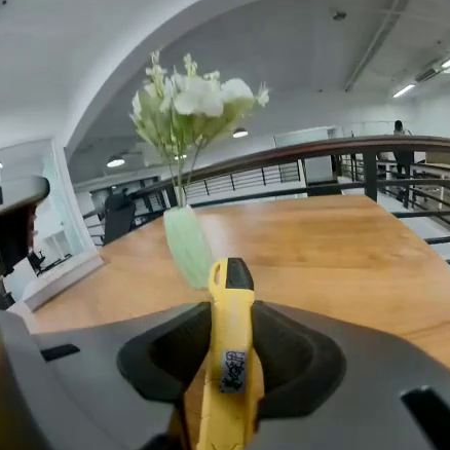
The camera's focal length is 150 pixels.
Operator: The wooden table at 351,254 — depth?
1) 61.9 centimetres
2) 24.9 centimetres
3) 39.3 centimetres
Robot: 2
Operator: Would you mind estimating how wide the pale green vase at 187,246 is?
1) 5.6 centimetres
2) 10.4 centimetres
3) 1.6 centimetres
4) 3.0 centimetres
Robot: 1
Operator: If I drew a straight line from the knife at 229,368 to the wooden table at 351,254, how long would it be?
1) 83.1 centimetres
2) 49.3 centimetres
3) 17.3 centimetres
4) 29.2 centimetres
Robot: 4
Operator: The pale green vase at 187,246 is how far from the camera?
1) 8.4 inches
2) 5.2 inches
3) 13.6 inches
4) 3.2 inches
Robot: 1
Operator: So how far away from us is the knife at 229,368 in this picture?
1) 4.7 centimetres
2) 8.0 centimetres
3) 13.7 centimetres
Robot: 2
